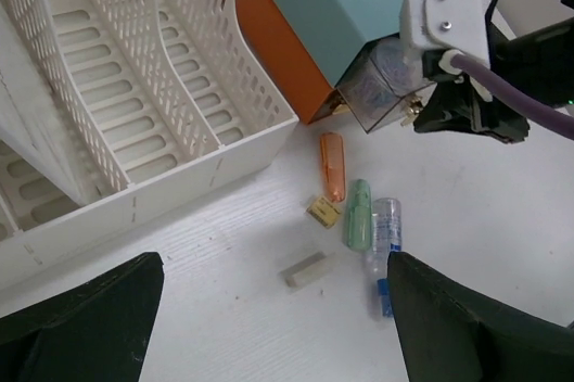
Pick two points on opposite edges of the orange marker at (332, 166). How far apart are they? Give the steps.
True span ≈ 8.4 cm
Endpoints: (331, 132), (335, 202)
Apparent span = sqrt((335 - 331)^2 + (202 - 132)^2) = 70 px
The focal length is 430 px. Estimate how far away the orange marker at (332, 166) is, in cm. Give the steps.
Depth = focal length * true span / apparent span = 430 * 8.4 / 70 = 51.6 cm
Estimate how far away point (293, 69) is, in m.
0.466
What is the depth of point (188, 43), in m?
0.479
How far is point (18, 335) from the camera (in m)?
0.076
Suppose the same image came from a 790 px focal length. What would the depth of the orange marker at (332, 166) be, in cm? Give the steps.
Depth = focal length * true span / apparent span = 790 * 8.4 / 70 = 94.8 cm
